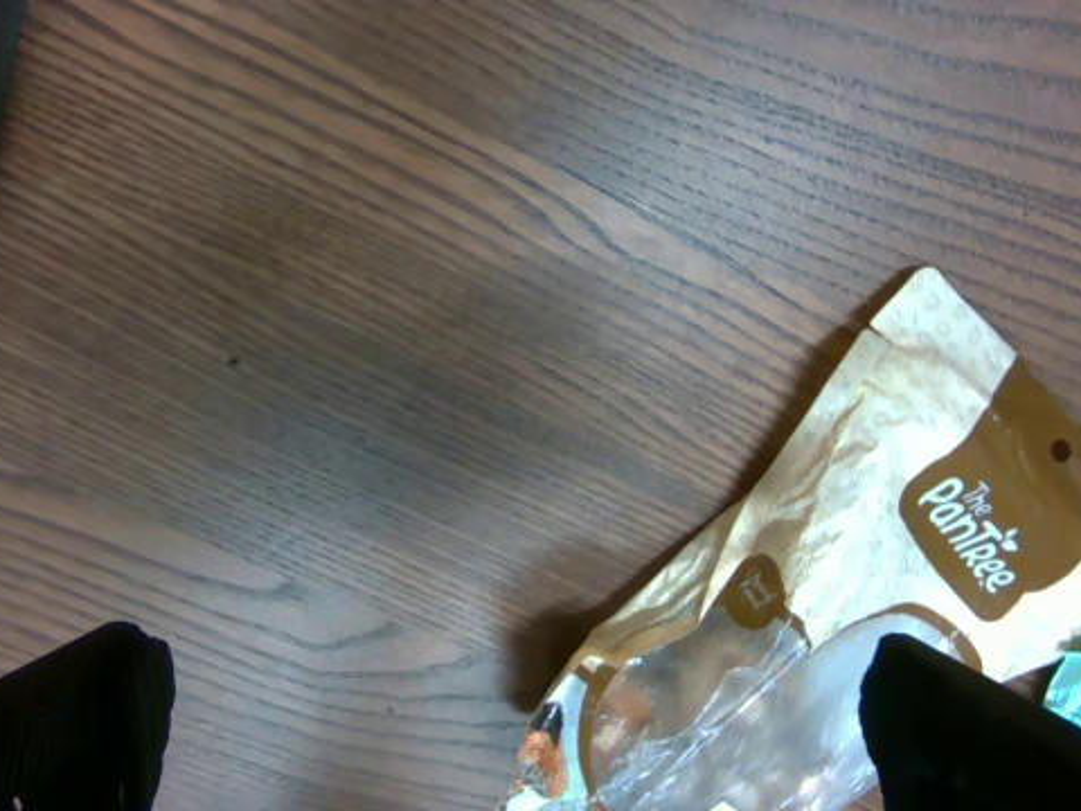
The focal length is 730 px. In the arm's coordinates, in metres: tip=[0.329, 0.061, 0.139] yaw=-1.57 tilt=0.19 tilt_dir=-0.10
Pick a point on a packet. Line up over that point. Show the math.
Packet: at (940, 521)
Going straight down, the gripper lands at: (496, 392)
Offset right in the image ≈ 0.139 m
Offset up in the image ≈ -0.034 m
Image right, in the arm's axes = (cos(yaw), sin(yaw)) = (cos(-1.57), sin(-1.57)) = (0.001, -1.000)
Image up, in the arm's axes = (-sin(yaw), cos(yaw)) = (1.000, 0.001)
Move = offset right · image right + offset up · image up = 0.139 · (0.001, -1.000) + (-0.034) · (1.000, 0.001) = (-0.034, -0.139) m
Goal = tip + move = (0.329, 0.061) + (-0.034, -0.139) = (0.295, -0.078) m
Distance to move = √((-0.034)² + (-0.139)²) = 0.143 m
Lined up to begin with (within 0.02 m)? 0.143 ≥ 0.02, so no
